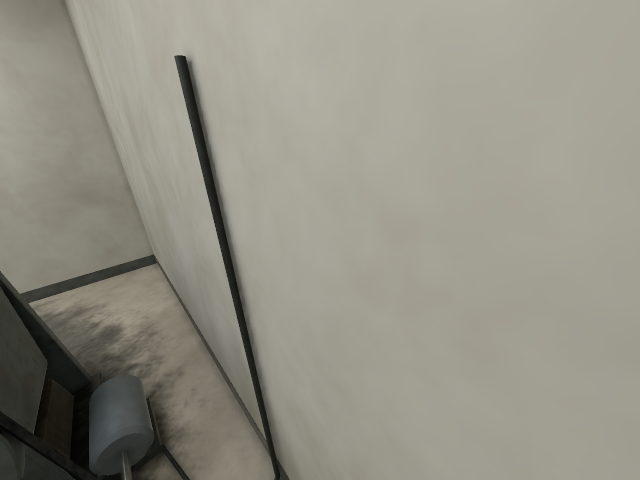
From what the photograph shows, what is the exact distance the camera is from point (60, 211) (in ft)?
8.443

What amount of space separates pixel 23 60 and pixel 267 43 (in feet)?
10.824

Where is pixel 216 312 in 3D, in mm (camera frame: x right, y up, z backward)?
(-449, -315, -1147)

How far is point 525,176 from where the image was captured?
6.62 inches

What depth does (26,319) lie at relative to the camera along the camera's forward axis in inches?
52.23

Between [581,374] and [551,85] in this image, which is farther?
[581,374]

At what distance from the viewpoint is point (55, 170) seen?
248.2cm

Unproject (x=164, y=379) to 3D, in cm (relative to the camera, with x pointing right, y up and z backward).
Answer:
(-96.0, -86.1, -163.1)

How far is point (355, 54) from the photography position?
0.237m

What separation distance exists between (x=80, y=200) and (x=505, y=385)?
3.559m

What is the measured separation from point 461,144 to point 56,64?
354.5 centimetres

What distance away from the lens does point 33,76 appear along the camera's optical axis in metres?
2.258

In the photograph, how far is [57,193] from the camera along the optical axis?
8.297 feet

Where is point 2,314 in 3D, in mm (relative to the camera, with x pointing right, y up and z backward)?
(-1386, -325, -1153)

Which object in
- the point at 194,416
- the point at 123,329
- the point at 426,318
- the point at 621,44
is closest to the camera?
the point at 621,44

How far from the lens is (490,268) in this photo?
0.663ft

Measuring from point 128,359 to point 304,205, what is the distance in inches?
83.23

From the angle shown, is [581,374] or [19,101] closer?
[581,374]

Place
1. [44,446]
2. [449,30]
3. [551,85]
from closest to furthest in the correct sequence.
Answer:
[551,85] → [449,30] → [44,446]

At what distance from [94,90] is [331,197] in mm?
3368

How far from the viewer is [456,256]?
0.722 feet

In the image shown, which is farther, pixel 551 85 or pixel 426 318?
pixel 426 318

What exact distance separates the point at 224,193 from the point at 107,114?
262.2 centimetres
